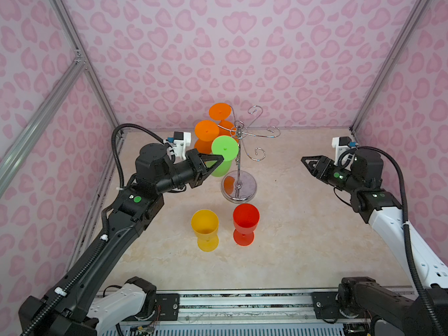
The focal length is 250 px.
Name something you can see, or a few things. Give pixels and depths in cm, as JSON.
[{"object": "red plastic wine glass", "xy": [245, 217], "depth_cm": 76.4}, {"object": "yellow plastic wine glass", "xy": [204, 222], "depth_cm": 80.4}, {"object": "diagonal aluminium frame bar", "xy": [30, 136], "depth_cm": 67.2}]
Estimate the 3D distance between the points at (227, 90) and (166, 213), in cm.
58.2
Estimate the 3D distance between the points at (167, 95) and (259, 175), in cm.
54.5
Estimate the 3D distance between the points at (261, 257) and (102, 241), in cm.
56.3
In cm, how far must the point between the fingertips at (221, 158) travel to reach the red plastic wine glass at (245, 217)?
22.2
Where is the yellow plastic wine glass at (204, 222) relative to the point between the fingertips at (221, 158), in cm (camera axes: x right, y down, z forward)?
-5.8, 21.4, 13.5
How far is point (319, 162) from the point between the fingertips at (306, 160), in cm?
7.1
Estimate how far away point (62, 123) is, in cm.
86.5
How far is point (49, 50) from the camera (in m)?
0.793
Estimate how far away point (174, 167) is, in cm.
59.2
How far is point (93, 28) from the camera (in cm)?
88.4
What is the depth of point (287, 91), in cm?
110.7
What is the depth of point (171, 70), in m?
1.021
